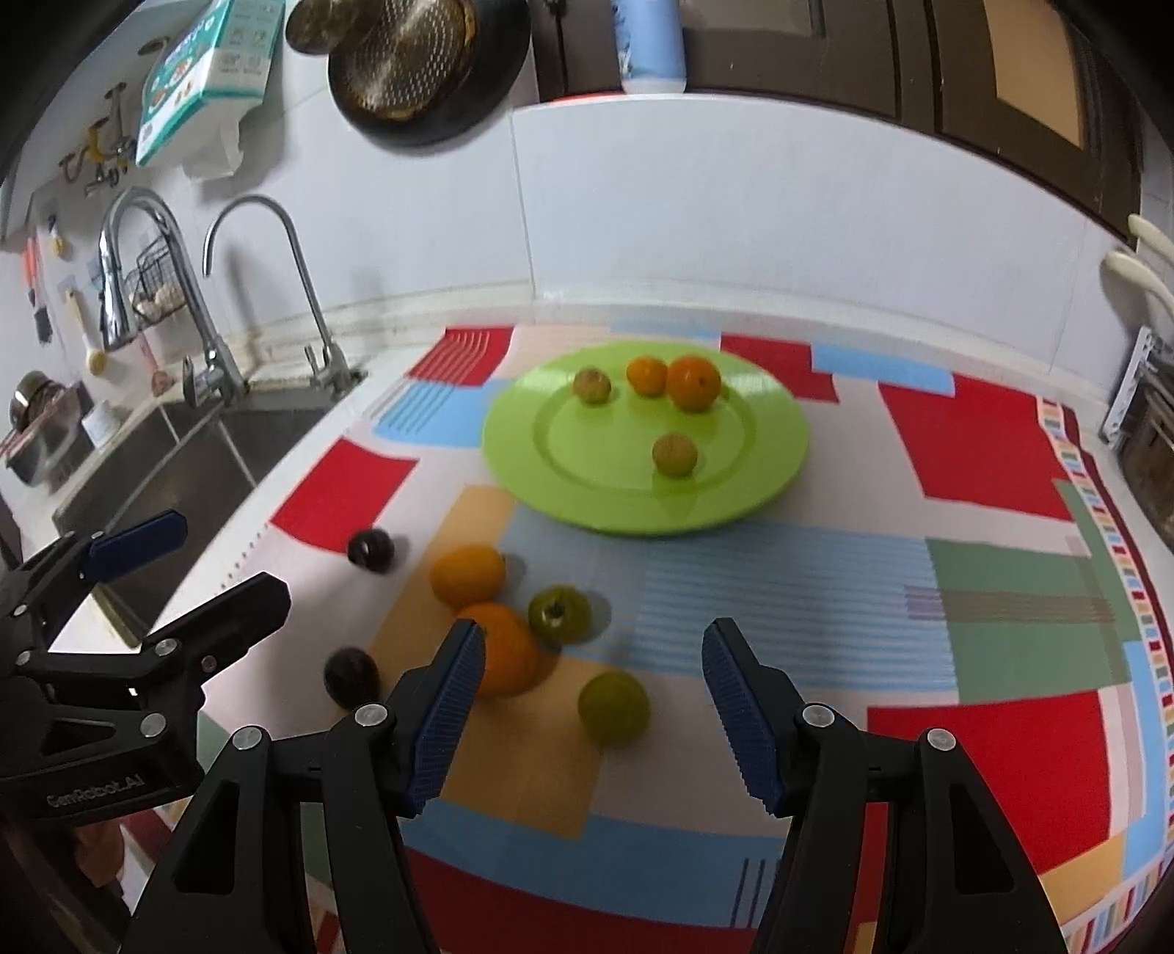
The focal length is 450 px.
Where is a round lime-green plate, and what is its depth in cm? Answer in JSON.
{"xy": [577, 461], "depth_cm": 28.6}
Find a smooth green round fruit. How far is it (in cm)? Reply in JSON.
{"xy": [613, 704], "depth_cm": 15.5}
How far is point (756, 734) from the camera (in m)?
0.075
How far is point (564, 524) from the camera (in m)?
0.253
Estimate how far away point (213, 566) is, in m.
0.247
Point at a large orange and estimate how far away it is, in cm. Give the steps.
Location: (695, 379)
Edge pixels: (666, 383), (721, 383)
Apparent size = 721 − 666 = 55 px
Actual size ≈ 3.8 cm
Distance = focal length × actual size ÷ apparent size = 450 × 3.8 ÷ 55 = 31.1 cm
